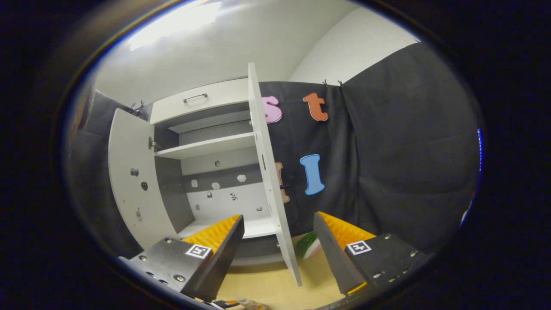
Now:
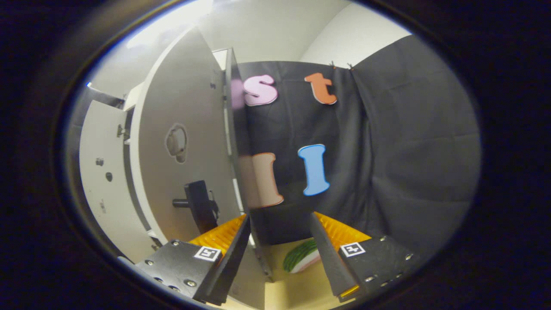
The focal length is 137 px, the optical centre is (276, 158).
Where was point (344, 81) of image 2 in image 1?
[334, 98]
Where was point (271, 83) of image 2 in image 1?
[276, 104]
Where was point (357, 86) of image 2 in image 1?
[345, 102]
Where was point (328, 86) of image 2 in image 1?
[321, 105]
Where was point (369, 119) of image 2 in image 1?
[355, 131]
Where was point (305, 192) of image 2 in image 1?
[306, 192]
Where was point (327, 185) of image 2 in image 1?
[323, 186]
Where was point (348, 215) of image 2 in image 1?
[342, 210]
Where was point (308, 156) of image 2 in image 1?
[307, 164]
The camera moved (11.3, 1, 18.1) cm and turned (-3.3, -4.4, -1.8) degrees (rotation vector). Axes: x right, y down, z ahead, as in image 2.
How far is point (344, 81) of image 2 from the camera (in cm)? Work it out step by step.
Same point in image 1: (334, 98)
Lens distortion: too large to triangulate
Depth ≈ 77.8 cm
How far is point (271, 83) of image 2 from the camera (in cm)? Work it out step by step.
Same point in image 1: (276, 104)
Lens distortion: too large to triangulate
Depth ≈ 70.4 cm
